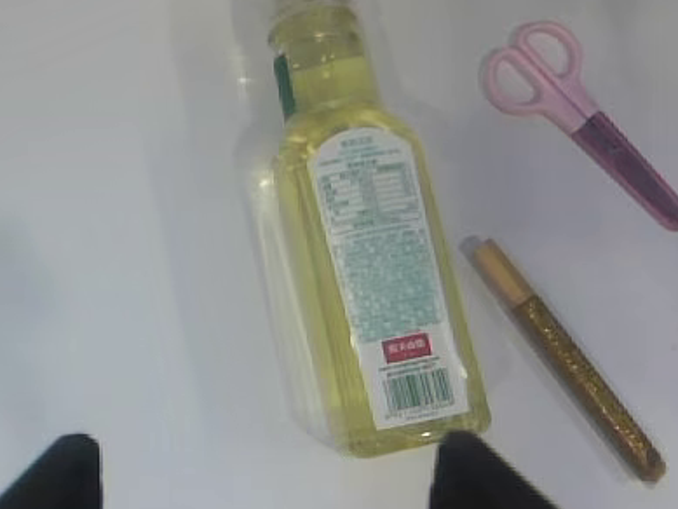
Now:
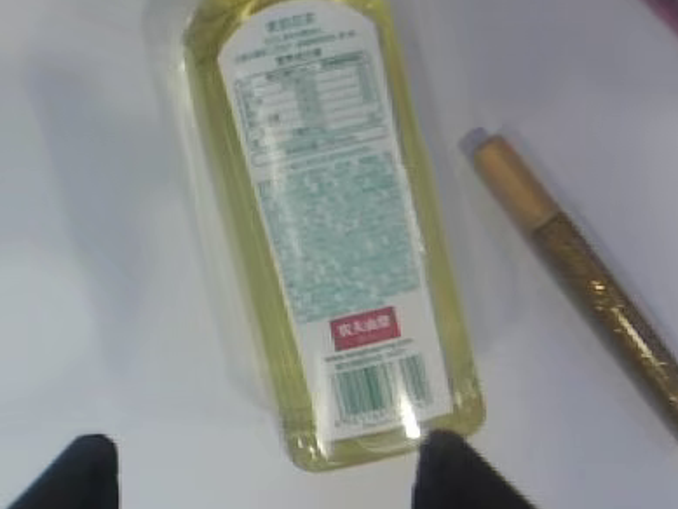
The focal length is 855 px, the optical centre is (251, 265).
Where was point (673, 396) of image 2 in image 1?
[625, 434]
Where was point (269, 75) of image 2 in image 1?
[341, 175]
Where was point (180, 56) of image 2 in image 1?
[263, 175]
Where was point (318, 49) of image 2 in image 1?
[374, 159]
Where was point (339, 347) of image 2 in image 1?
[388, 360]
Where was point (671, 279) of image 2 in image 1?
[618, 350]
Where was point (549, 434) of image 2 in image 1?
[534, 466]
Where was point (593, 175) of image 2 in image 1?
[557, 272]
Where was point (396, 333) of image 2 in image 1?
[428, 352]
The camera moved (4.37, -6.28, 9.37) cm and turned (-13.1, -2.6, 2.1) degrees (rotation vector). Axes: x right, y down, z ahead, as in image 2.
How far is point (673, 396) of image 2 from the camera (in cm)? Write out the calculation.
Match in image 1: (625, 434)
Lens distortion: small
Corrected for the turn = (625, 434) rotated by (13.1, 2.6, -2.1) degrees = (668, 223)
Parallax in y = 223 − 396 = -173 px
Pixels from centre = 223 − 265 = -42 px
Depth = (focal length × move down − pixels from centre × move ahead) / parallax = (855 × (-6.28) − (-42) × 9.37) / (-173) = (-5369.4 − (-393.54)) / (-173) = -4975.86 / (-173) = 28.8 cm
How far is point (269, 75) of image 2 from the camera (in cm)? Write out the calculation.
Match in image 1: (341, 175)
Lens distortion: small
Corrected for the turn = (341, 175) rotated by (13.1, 2.6, -2.1) degrees = (379, -37)
Parallax in y = -37 − 75 = -112 px
Pixels from centre = -37 − 265 = -302 px
Depth = (focal length × move down − pixels from centre × move ahead) / parallax = (855 × (-6.28) − (-302) × 9.37) / (-112) = (-5369.4 − (-2829.74)) / (-112) = -2539.66 / (-112) = 22.7 cm
